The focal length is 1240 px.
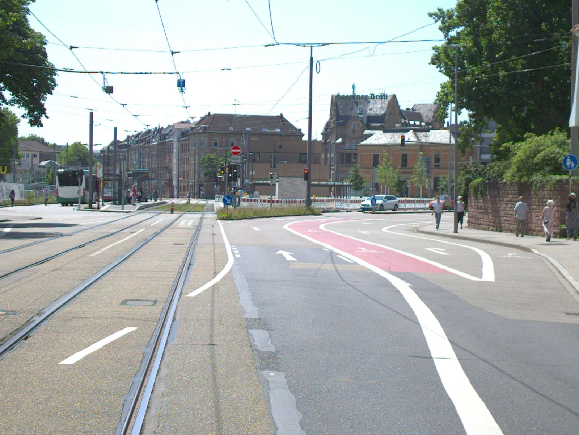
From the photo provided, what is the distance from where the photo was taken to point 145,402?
9.14 m

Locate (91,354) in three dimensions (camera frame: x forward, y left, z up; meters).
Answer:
(11.20, 1.80, -1.23)

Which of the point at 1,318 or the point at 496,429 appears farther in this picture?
the point at 1,318

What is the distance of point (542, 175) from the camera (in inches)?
2072

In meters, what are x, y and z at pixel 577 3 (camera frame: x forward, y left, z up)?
(58.91, -13.67, 10.06)

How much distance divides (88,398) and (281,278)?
44.1ft

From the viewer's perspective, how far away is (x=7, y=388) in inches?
366

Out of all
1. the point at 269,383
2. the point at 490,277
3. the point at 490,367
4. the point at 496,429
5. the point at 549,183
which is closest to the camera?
the point at 496,429

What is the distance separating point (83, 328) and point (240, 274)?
30.8 feet

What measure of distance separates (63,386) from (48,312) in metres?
5.60

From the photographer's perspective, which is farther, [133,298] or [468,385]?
[133,298]

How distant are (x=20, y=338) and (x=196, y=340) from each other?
1.76m

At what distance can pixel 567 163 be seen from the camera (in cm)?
5269

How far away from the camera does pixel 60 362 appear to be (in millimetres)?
10724

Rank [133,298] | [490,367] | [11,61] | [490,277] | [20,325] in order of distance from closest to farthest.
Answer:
[490,367]
[20,325]
[133,298]
[490,277]
[11,61]

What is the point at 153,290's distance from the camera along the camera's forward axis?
18.1m

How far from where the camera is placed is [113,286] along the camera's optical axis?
62.1 feet

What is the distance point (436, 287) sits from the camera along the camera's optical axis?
2223cm

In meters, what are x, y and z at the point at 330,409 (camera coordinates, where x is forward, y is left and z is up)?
(8.97, -0.30, -1.38)

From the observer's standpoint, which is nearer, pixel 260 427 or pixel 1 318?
pixel 260 427

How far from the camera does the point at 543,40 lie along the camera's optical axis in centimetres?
5843

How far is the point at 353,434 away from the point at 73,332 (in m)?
5.42

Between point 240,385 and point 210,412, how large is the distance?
136cm
